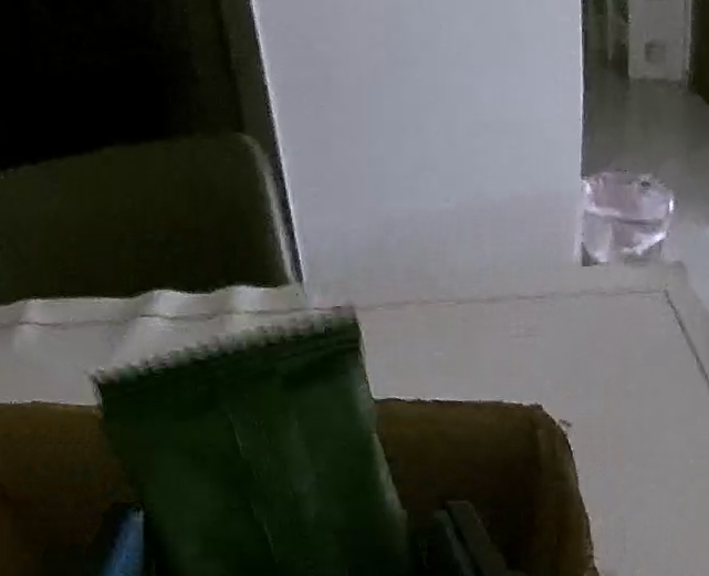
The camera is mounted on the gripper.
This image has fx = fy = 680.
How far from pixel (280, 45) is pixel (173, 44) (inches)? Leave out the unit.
11.8
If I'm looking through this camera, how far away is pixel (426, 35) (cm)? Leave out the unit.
117.8
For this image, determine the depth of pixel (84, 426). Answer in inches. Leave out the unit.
9.1
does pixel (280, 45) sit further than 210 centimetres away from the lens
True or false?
False.
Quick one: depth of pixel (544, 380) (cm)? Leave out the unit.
43.8
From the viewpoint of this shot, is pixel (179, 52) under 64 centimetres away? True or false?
False.
